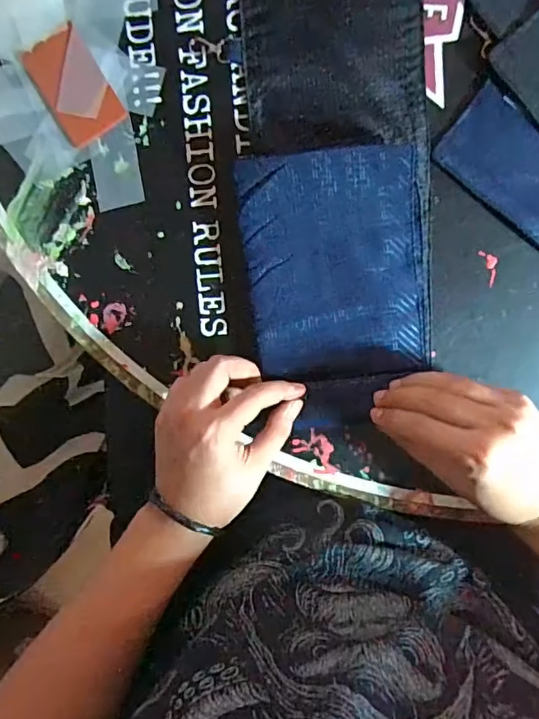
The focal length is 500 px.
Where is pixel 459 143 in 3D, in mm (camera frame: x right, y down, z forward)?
(146, -166, 387)

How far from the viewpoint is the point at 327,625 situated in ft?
1.066

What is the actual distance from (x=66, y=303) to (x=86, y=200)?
87 millimetres

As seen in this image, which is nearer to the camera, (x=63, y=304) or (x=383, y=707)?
(x=383, y=707)

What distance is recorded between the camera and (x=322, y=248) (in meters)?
0.384

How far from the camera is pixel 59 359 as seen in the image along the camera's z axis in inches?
30.30

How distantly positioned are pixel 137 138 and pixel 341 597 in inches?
15.21

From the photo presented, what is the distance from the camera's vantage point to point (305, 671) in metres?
0.279

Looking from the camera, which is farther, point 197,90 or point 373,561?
point 197,90

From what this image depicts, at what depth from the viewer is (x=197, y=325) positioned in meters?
0.421

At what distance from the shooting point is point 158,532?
37.5cm

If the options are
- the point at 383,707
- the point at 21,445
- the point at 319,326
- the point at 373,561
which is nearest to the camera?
the point at 383,707

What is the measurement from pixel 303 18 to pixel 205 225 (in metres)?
0.173

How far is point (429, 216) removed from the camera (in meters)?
0.392

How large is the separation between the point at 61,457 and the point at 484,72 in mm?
753

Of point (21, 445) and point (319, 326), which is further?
point (21, 445)

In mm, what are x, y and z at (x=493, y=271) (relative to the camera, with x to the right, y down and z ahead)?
(176, -69, 395)

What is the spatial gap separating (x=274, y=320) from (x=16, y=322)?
0.499m

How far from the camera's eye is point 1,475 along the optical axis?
0.756 metres

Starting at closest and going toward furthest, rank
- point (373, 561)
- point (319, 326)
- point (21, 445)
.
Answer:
1. point (373, 561)
2. point (319, 326)
3. point (21, 445)

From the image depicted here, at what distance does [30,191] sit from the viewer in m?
0.422

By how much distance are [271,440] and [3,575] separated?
0.618 metres

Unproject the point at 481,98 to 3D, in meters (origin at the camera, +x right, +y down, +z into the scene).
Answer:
(0.161, -0.197, 0.381)
